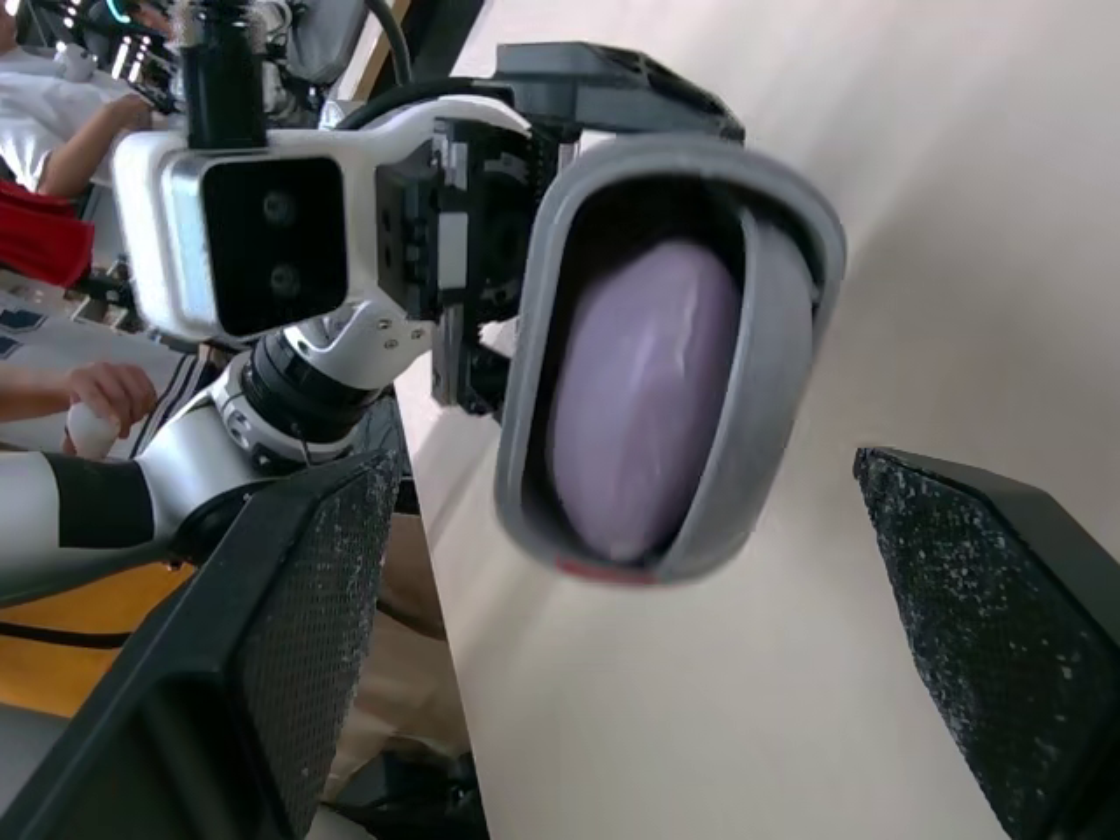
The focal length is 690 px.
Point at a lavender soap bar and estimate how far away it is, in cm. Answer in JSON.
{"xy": [639, 392], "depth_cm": 7.9}
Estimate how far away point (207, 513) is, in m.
0.32
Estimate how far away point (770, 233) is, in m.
0.08
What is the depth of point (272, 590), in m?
0.06
